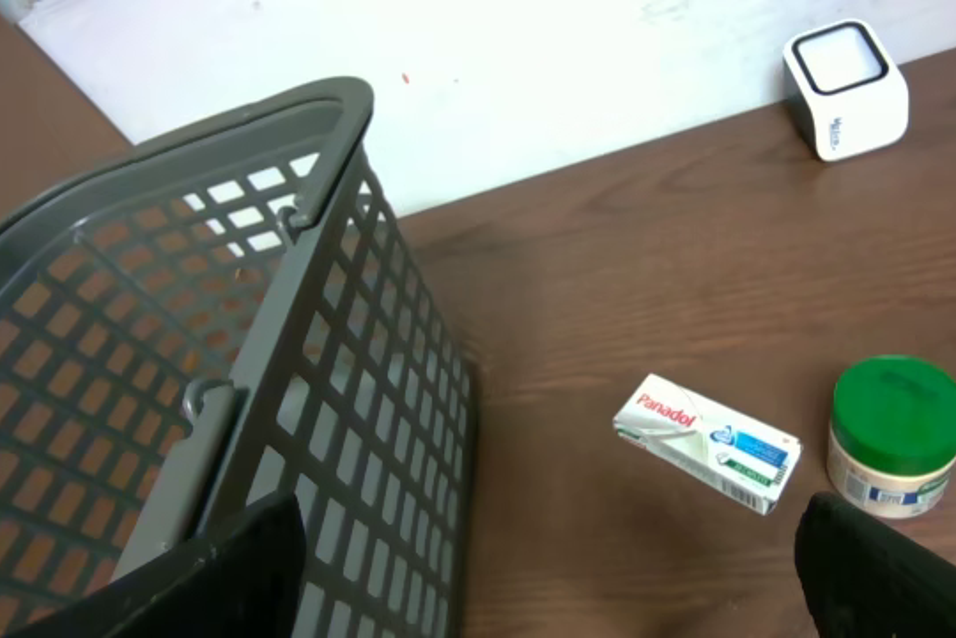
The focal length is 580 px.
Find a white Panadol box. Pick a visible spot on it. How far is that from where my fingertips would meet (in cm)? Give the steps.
Where the fingertips would meet: at (545, 522), depth ~ 9.5 cm
White Panadol box: at (714, 442), depth ~ 38.8 cm
Forward = object depth - fingertip depth = 38.8 - 9.5 = 29.3 cm
Right of the fingertips ~ 11.1 cm
Down from the fingertips ~ 4.9 cm
Total distance = sqrt(forward**2 + right**2 + down**2) = sqrt(29.3**2 + 11.1**2 + 4.9**2) = 31.7 cm
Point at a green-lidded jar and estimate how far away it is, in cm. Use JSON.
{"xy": [898, 417], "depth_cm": 30.6}
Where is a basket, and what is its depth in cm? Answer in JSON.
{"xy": [199, 348], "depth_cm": 48.0}
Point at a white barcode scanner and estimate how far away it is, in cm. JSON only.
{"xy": [848, 91], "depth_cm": 53.9}
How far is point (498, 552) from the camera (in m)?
0.414
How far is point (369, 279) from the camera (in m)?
0.328
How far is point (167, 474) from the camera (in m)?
0.171
